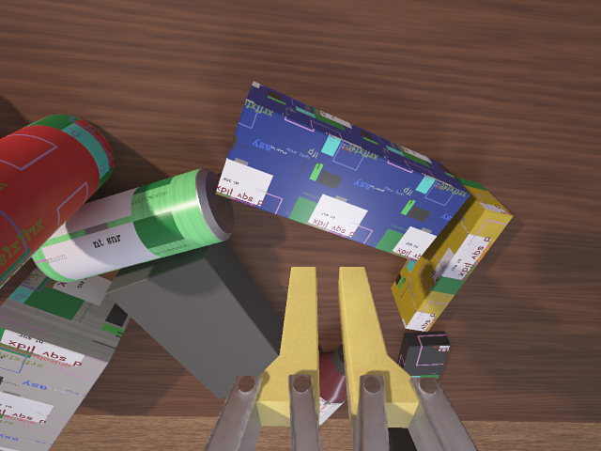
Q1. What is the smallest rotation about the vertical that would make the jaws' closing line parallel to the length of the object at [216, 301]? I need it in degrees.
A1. 69 deg.

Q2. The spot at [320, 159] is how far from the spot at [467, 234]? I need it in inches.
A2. 4.7 inches.

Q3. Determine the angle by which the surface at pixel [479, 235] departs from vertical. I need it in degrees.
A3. 90 deg.

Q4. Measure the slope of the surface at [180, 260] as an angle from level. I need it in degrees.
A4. 89 deg.

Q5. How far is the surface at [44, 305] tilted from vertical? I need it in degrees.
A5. 0 deg.

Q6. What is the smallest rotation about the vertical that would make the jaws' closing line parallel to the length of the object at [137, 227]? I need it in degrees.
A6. 16 deg.

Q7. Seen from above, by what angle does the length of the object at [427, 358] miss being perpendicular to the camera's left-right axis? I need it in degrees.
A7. 1 deg.

